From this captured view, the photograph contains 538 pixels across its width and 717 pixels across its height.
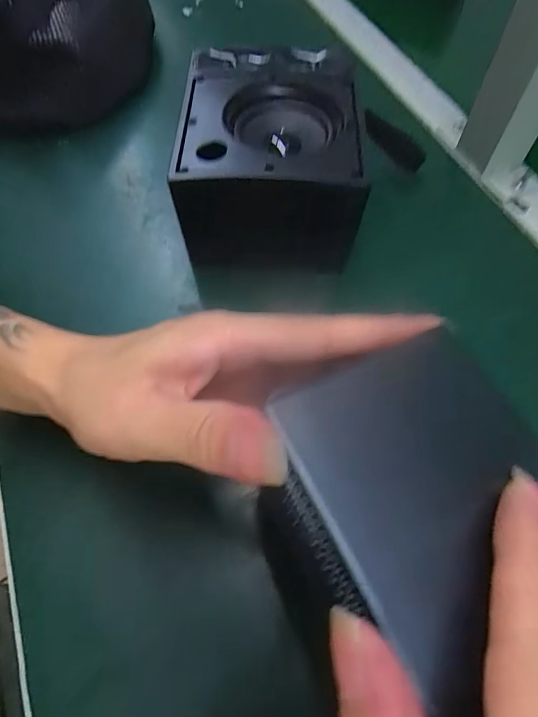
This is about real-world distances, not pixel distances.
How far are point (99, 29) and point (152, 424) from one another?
0.553 m

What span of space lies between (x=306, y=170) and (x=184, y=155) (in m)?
0.075

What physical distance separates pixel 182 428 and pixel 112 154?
330 mm

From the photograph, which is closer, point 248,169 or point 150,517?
point 248,169

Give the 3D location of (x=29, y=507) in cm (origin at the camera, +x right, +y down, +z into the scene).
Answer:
(-14.5, 9.0, 26.4)

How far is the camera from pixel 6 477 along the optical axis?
0.259 metres

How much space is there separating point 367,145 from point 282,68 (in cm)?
8.2

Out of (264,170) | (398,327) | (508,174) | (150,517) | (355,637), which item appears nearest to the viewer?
(355,637)

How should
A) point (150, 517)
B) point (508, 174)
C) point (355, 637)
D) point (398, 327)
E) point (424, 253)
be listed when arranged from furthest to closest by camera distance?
point (424, 253), point (508, 174), point (150, 517), point (398, 327), point (355, 637)

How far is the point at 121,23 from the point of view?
1.579 feet

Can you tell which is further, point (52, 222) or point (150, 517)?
point (52, 222)

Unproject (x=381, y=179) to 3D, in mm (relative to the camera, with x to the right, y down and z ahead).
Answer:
(93, -147, 359)

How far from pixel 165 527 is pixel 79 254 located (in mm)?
301

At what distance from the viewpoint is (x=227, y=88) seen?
293mm

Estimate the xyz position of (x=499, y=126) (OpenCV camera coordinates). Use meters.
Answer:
(0.177, -0.178, 0.335)

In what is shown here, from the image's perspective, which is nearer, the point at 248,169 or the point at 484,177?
the point at 248,169

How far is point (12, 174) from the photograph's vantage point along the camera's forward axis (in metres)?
0.403

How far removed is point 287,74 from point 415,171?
12.9 cm

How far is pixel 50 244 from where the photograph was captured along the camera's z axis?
0.446 m

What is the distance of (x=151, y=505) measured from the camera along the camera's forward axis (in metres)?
0.286

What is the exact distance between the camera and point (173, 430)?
14.5cm

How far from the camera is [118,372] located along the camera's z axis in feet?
0.544

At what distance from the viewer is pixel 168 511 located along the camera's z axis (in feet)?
0.944
